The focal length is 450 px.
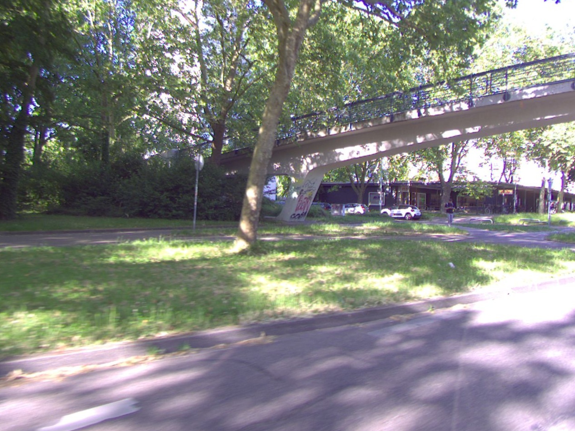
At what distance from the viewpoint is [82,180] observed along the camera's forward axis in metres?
25.3

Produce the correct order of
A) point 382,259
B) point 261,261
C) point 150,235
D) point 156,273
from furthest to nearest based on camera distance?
point 150,235, point 382,259, point 261,261, point 156,273

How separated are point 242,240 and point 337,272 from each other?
3.37 m

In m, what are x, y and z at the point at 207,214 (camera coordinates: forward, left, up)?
(22.55, 4.05, 0.04)

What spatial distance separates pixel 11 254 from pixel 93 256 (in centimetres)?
155

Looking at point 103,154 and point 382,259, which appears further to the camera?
point 103,154

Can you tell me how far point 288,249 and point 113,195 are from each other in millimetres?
17735

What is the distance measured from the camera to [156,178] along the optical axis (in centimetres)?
2259

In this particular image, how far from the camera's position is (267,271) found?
867 centimetres

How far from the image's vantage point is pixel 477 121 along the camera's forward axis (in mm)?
19311

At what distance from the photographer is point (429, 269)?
938 centimetres

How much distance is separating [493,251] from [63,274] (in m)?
10.9

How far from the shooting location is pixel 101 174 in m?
26.0

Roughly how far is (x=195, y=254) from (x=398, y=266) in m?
4.40

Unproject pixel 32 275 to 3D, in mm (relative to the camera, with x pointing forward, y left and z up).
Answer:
(7215, 4236, -957)

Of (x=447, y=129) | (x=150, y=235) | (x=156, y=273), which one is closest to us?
(x=156, y=273)

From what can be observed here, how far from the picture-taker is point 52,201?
2567 centimetres

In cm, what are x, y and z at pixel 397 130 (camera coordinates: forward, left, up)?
(2155, -506, 380)

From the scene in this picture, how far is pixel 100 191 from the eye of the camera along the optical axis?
1022 inches

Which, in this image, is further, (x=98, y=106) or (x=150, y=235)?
(x=98, y=106)

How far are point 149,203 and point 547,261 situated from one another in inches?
655

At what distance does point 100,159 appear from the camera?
27068 mm

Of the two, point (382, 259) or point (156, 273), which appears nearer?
point (156, 273)
